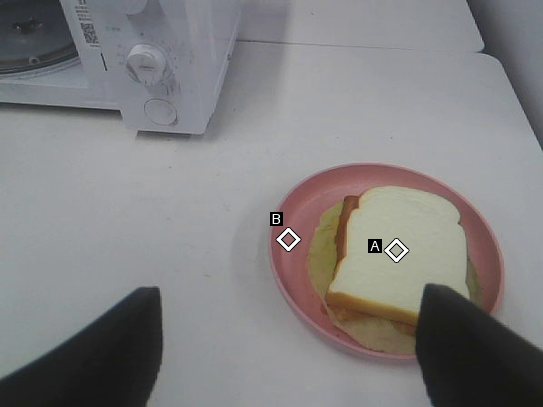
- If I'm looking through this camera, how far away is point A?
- Estimated at 0.385 m.
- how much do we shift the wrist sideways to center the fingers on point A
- It comes to 0.095 m right.
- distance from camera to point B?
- Roughly 0.439 m.
